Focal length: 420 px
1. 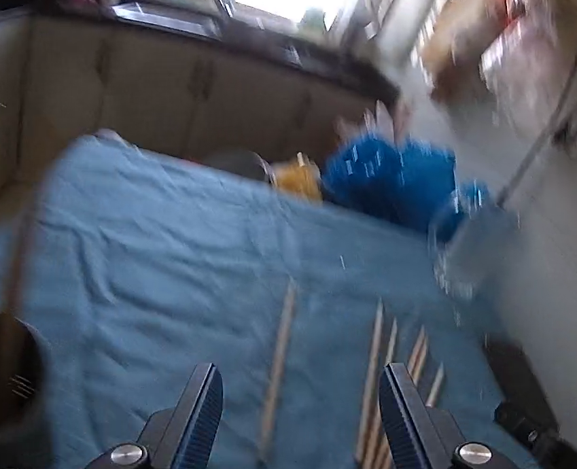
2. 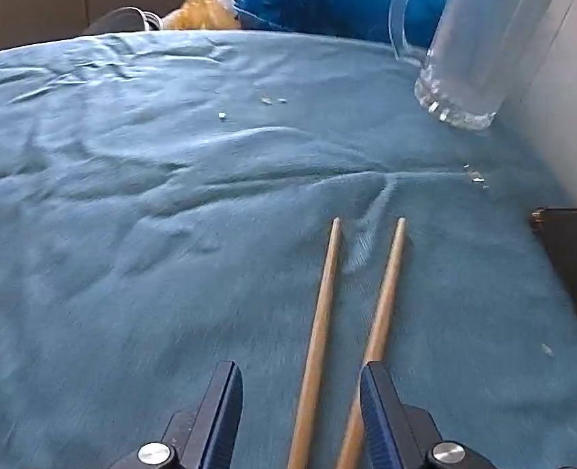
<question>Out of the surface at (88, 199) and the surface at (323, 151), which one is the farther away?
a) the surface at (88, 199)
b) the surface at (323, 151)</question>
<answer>b) the surface at (323, 151)</answer>
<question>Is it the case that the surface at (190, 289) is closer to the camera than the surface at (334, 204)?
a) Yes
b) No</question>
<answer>a) Yes</answer>
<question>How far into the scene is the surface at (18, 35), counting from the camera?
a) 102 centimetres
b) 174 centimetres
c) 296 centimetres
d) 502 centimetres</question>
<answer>a) 102 centimetres</answer>
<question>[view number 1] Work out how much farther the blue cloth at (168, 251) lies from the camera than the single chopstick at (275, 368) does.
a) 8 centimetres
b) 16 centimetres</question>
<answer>a) 8 centimetres</answer>
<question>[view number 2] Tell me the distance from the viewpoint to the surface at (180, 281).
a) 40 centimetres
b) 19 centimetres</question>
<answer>b) 19 centimetres</answer>
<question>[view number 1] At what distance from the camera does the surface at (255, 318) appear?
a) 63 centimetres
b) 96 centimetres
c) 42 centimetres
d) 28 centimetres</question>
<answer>c) 42 centimetres</answer>
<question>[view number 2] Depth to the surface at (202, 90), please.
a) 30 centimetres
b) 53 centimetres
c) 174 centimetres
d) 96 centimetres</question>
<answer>a) 30 centimetres</answer>
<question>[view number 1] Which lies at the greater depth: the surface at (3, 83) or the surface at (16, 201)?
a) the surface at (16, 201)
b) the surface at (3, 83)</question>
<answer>a) the surface at (16, 201)</answer>
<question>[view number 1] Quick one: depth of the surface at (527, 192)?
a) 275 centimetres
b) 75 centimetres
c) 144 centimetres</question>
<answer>b) 75 centimetres</answer>
